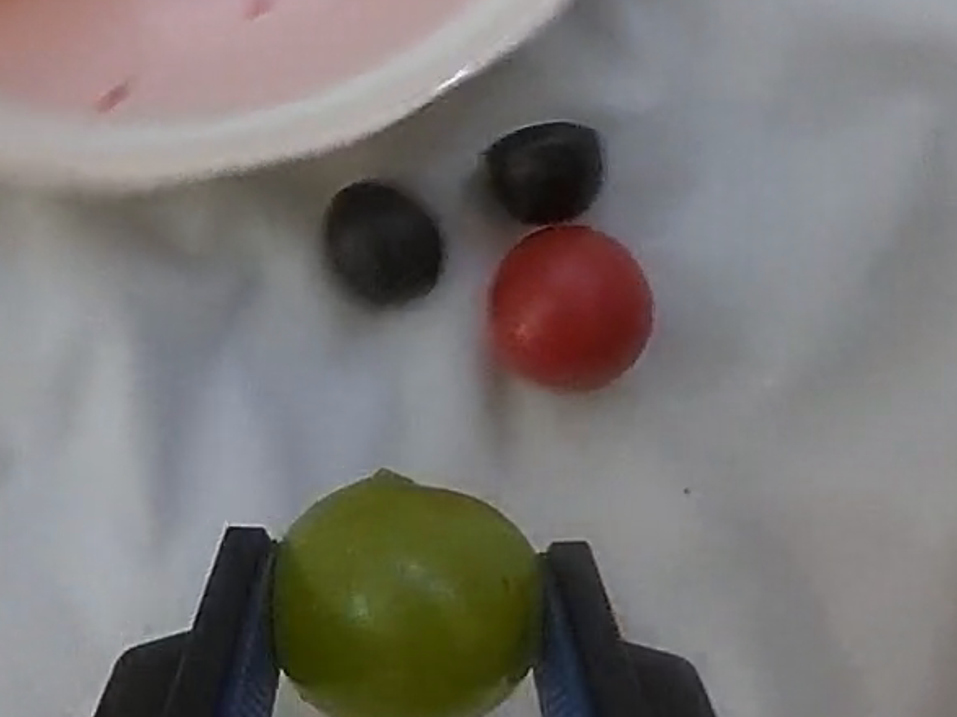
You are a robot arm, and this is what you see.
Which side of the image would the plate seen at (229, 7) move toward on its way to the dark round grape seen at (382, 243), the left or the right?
right
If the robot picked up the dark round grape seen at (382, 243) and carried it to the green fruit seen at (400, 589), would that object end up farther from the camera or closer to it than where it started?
closer
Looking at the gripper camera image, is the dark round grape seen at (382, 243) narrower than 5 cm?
yes
